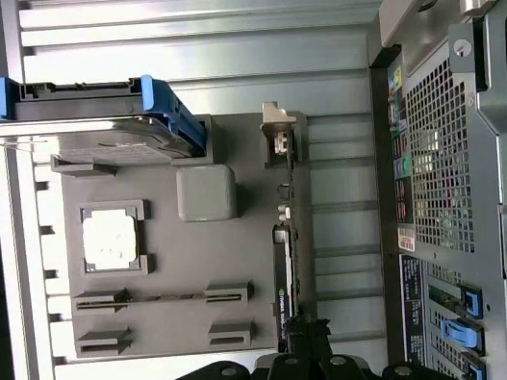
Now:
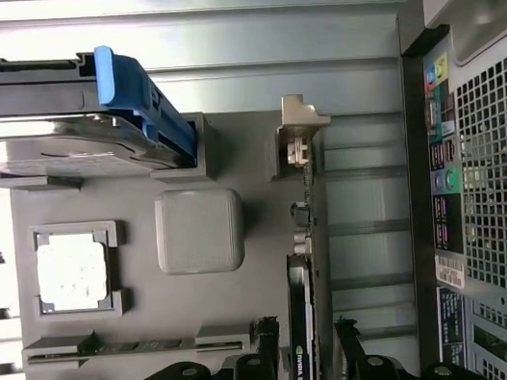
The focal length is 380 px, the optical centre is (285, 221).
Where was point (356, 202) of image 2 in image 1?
[335, 186]
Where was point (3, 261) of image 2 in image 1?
[54, 232]
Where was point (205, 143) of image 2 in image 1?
[212, 138]
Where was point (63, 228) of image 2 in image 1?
[103, 205]
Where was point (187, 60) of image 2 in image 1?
[199, 72]
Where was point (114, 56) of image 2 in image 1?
[153, 80]
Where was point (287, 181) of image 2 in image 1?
[278, 168]
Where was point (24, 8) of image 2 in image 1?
[73, 34]
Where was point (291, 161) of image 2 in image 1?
[276, 151]
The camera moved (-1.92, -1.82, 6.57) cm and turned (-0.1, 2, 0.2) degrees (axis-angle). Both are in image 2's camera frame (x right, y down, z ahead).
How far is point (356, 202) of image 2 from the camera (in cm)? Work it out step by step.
Same point in image 1: (335, 186)
Lens distortion: small
Without the rotation = (335, 186) rotated by (0.1, -2, -0.2) degrees = (321, 185)
Disparity in x = 321 - 356 = -35 px
Pixels from centre = 321 - 285 = 36 px
Depth = (focal length × move right - pixels from centre × move ahead) / disparity = (380 × (-1.92) - 36 × 6.57) / (-35) = (-729.6 - 236.52) / (-35) = -966.12 / (-35) = 27.6 cm
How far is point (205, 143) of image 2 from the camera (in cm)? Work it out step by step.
Same point in image 1: (212, 138)
Lens distortion: small
Without the rotation = (212, 138) rotated by (0.1, -2, -0.2) degrees = (198, 137)
Disparity in x = 198 - 205 = -7 px, too small to triangulate
Depth ≈ 22.7 cm
